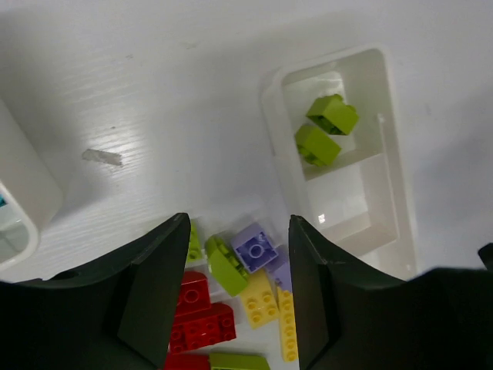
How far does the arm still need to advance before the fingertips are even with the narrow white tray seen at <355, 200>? 10.6 cm in the pointing direction.
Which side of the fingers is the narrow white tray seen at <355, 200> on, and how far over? Close to 11.7 cm right.
